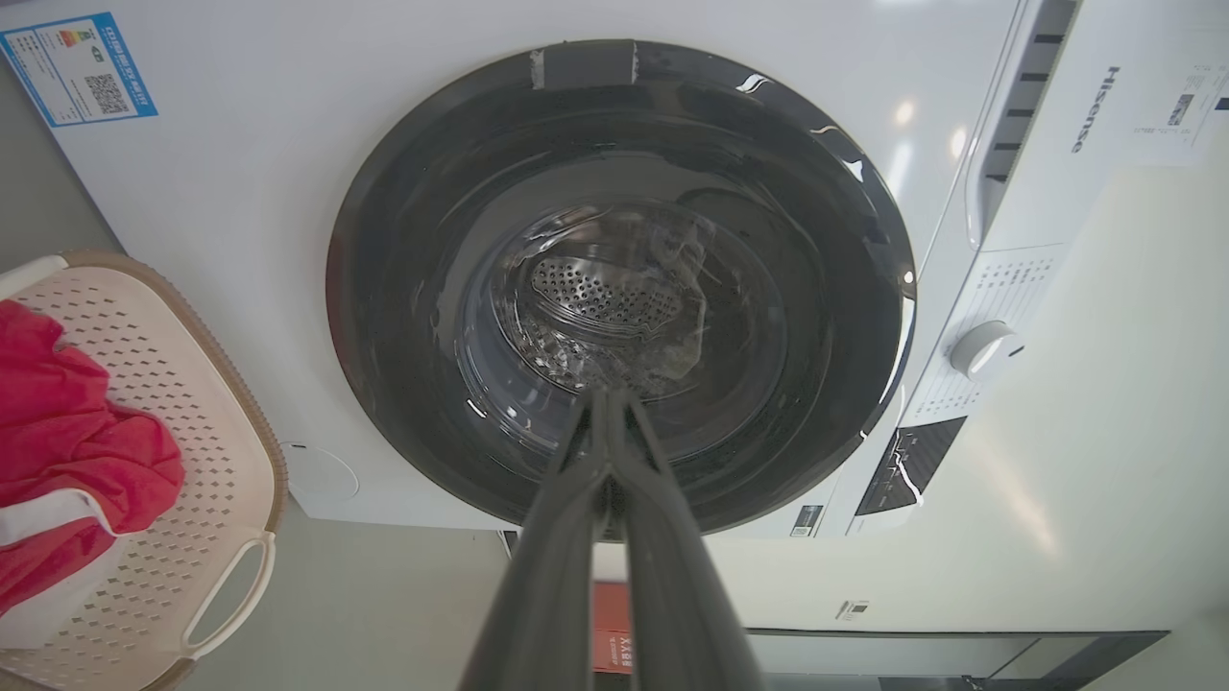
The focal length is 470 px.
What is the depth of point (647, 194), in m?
0.39
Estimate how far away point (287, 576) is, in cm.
69.4
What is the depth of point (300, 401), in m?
0.55
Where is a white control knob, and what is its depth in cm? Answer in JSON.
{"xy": [992, 344], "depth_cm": 45.7}
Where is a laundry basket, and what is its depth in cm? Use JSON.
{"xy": [121, 649], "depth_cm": 36.2}
